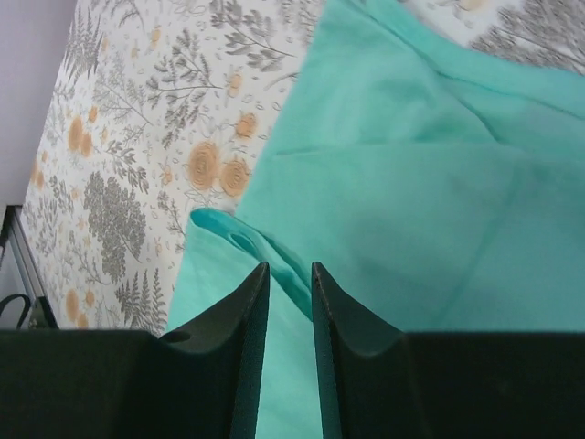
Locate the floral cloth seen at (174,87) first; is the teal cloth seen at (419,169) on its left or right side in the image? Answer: Right
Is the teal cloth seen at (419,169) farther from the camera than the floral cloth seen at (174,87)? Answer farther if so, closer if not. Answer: Closer
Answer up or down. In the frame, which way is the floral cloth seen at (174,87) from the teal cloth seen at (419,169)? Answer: Up
